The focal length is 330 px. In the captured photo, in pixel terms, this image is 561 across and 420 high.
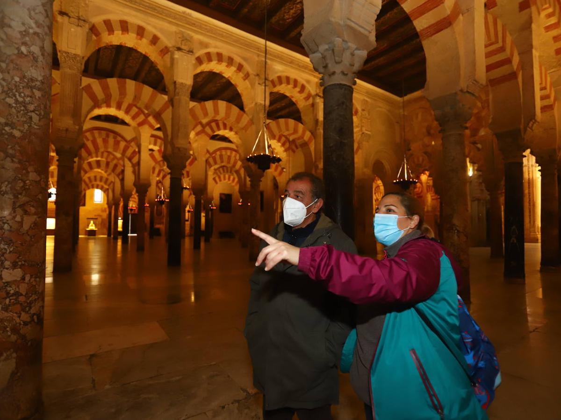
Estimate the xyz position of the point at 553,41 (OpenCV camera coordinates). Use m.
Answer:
(4.41, -2.73, 5.35)

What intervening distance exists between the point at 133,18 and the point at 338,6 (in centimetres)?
462

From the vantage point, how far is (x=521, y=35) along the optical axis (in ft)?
15.4

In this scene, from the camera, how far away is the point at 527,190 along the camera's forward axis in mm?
12996

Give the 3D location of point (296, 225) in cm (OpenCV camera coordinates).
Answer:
(6, 6, 122)

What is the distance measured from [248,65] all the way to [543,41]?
5299mm

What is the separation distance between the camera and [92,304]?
136 inches

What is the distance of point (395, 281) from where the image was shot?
28.7 inches

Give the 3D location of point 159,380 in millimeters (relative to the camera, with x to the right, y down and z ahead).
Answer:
(-660, 928, 1836)

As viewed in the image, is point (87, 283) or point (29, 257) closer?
point (29, 257)

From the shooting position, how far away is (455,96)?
3.86 metres

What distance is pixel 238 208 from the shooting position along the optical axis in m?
21.5

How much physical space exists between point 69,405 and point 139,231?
28.4ft

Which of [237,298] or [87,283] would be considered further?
[87,283]

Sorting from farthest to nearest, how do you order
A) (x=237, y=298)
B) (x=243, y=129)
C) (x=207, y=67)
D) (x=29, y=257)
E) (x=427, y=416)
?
(x=243, y=129)
(x=207, y=67)
(x=237, y=298)
(x=29, y=257)
(x=427, y=416)

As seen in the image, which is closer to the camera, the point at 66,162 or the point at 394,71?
the point at 66,162

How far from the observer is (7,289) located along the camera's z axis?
1.31m

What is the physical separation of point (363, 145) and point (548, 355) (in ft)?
26.4

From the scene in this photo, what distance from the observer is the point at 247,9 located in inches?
259

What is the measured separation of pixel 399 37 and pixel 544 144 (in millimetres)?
3683

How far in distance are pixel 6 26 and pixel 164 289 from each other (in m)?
3.37

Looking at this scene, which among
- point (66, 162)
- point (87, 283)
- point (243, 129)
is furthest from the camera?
point (243, 129)

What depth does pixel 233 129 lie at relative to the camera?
32.2 ft
